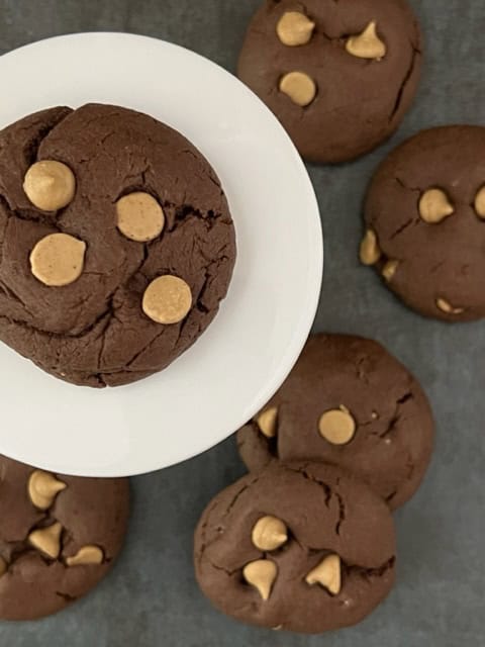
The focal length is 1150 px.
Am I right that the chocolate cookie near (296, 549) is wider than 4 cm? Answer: Yes.
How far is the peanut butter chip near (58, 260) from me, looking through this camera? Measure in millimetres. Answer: Roughly 284 mm.
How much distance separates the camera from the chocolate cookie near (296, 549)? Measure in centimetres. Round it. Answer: Roughly 36 cm.
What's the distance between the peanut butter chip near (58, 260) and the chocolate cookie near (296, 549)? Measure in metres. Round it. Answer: Roughly 0.13 m.
